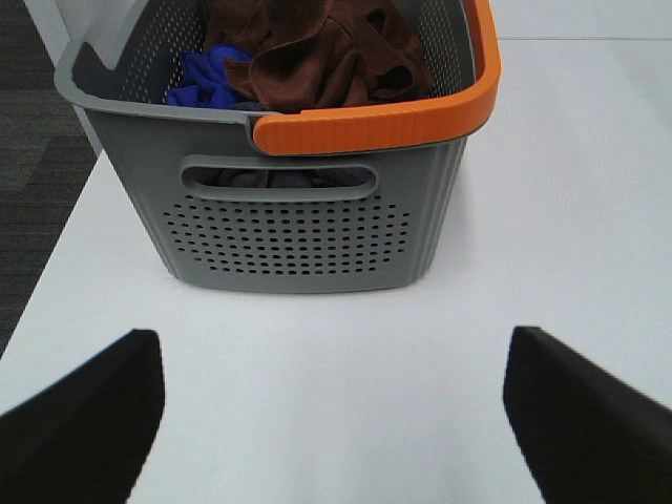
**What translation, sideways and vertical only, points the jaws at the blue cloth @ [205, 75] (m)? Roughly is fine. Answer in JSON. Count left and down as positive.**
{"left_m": 0.11, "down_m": -0.03}

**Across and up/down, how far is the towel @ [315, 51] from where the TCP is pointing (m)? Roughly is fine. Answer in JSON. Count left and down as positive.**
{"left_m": 0.01, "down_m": -0.06}

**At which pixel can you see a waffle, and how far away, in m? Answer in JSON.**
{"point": null, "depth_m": null}

